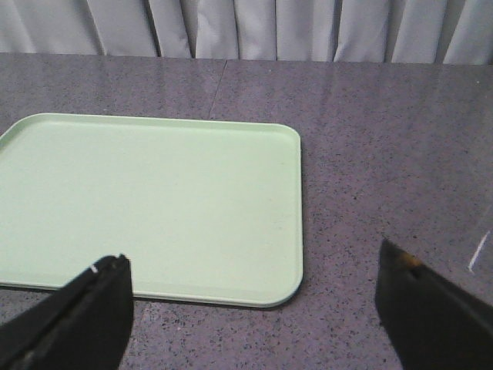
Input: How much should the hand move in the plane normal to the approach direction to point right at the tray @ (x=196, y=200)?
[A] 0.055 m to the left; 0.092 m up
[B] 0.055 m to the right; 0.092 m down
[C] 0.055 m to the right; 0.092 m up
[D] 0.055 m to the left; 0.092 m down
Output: D
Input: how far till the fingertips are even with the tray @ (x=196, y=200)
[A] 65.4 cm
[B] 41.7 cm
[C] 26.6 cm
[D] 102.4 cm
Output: C
